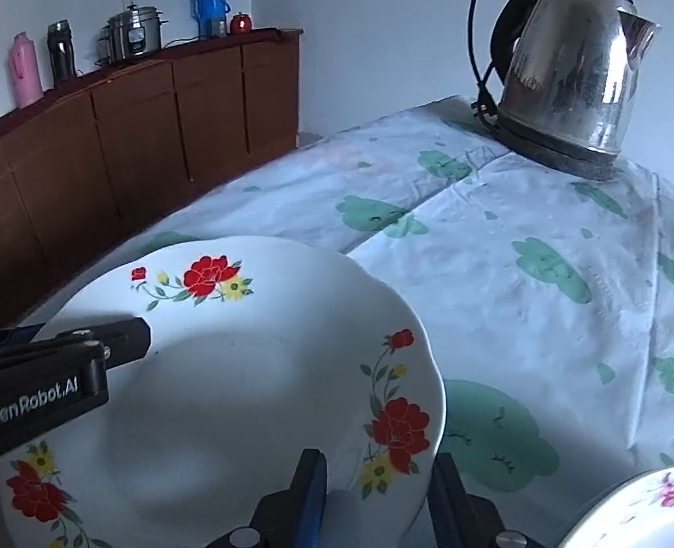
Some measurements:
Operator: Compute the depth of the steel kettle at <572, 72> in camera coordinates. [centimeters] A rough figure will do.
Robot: Maybe 34 centimeters.
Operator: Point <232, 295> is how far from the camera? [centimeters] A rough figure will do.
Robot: It's 18 centimeters away.
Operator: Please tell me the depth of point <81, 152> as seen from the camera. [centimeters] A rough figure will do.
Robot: Looks like 135 centimeters.
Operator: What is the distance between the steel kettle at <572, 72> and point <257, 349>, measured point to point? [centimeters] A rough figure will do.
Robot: Somewhere around 41 centimeters.
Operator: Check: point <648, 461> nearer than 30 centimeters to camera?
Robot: Yes.
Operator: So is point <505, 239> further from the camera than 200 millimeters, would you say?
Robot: Yes.
